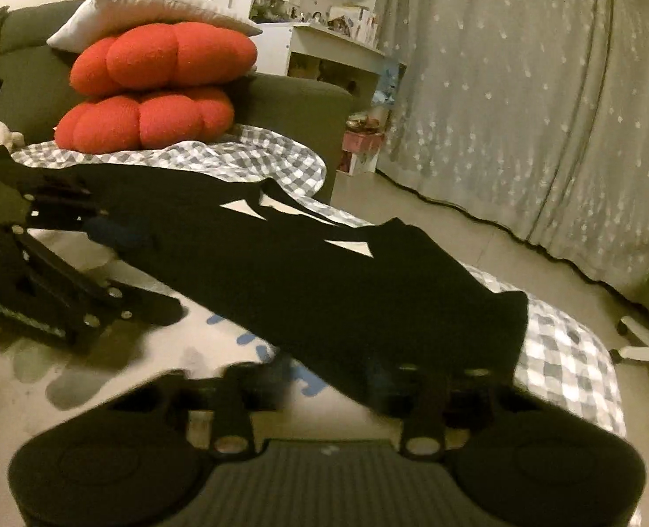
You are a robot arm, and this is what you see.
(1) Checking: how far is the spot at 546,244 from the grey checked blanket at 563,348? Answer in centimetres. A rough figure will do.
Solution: 153cm.
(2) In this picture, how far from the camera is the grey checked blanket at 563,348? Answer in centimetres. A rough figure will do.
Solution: 21cm.
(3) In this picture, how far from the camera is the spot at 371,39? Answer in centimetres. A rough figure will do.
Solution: 156cm.
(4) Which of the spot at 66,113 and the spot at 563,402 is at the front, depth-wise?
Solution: The spot at 563,402.
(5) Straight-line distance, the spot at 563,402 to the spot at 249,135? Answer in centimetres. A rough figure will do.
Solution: 65cm.
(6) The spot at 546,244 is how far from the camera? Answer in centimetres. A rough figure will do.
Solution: 140cm.
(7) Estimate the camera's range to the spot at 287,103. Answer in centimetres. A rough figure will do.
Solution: 56cm.
